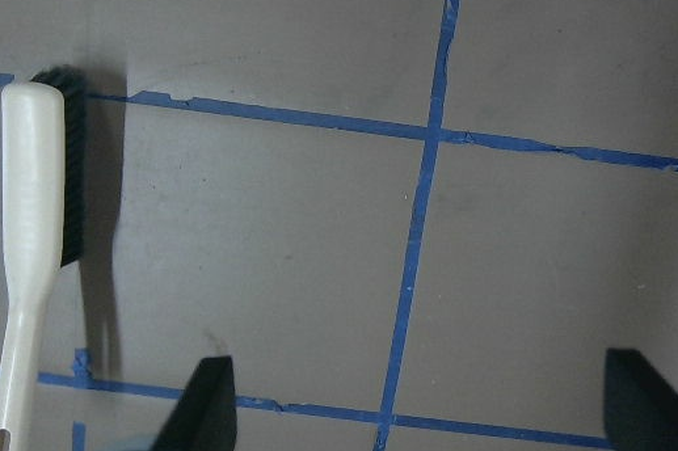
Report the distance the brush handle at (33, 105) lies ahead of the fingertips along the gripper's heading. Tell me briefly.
0.241 m along the approach axis.
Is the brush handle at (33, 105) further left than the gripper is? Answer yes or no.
yes
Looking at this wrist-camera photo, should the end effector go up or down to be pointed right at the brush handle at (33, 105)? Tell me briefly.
Looks like up.
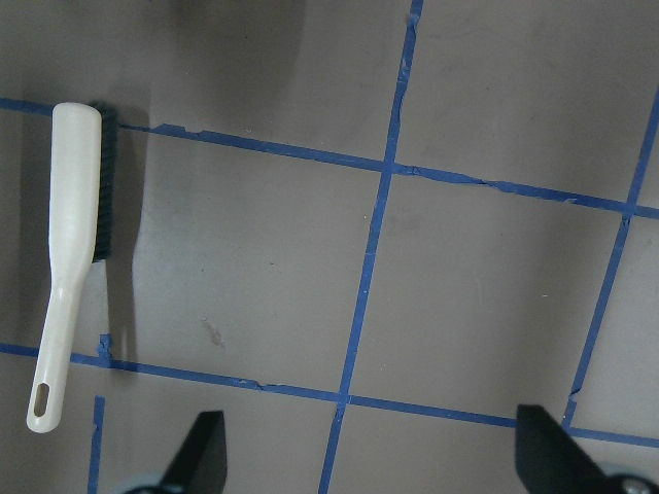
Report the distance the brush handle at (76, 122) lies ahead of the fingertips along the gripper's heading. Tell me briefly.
0.246 m along the approach axis.
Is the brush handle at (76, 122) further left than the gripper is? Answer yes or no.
yes
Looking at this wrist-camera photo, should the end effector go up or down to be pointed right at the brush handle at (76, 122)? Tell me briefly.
Looks like up.
